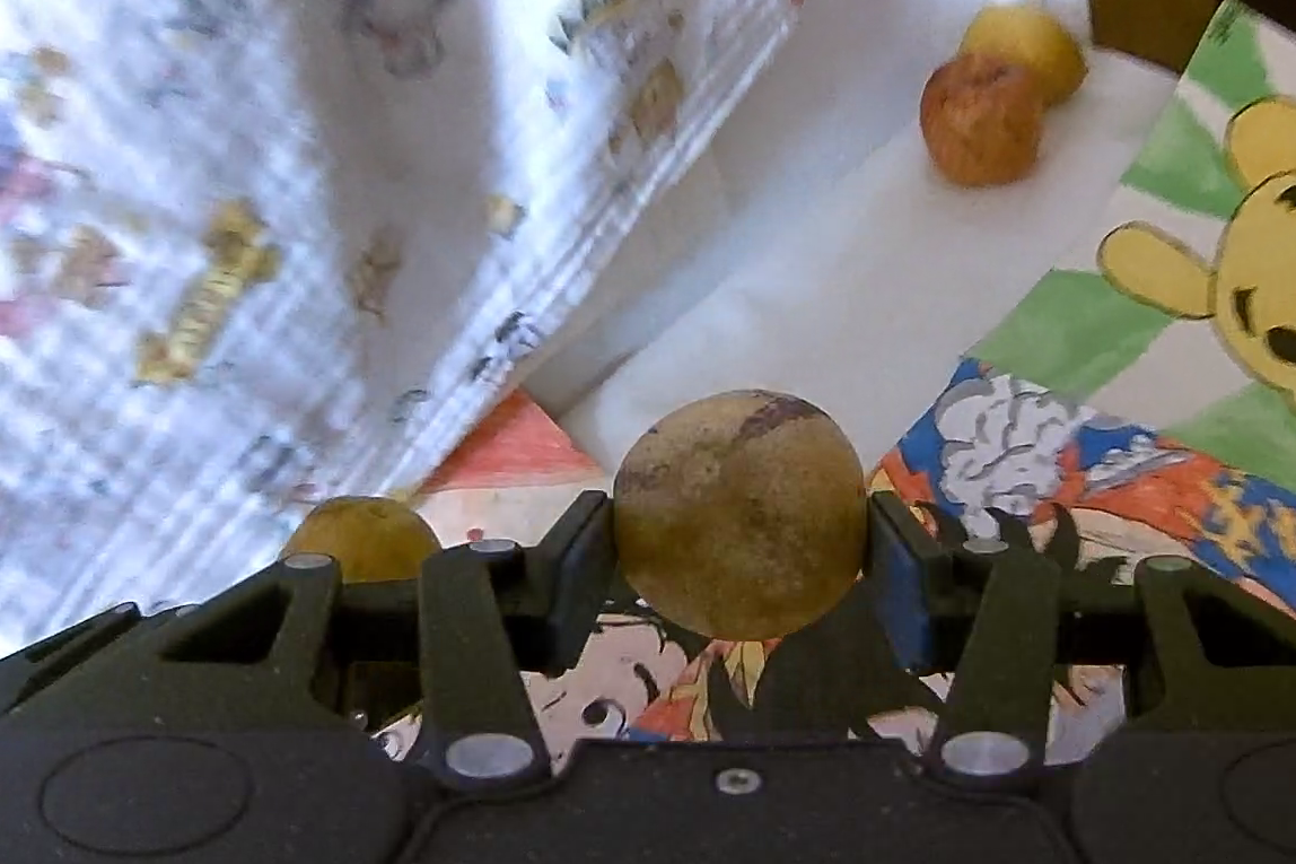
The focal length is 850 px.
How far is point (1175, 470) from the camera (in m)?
0.258
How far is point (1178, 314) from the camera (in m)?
0.314
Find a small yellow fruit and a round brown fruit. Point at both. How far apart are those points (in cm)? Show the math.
Small yellow fruit: at (1014, 32), depth ~ 40.6 cm
Round brown fruit: at (744, 490), depth ~ 12.6 cm
Gap across the image ~ 22.1 cm
Depth gap = 40.6 - 12.6 = 28.0 cm
Total distance = sqrt(gap across the image**2 + depth gap**2) = sqrt(22.1**2 + 28.0**2) = 35.7 cm
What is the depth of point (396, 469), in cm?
31.4
